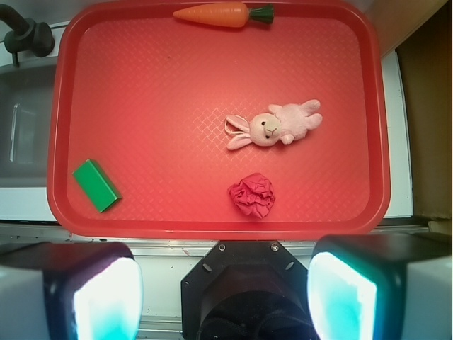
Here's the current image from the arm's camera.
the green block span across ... 3.4 centimeters
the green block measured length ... 6.2 centimeters
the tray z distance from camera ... 27.1 centimeters
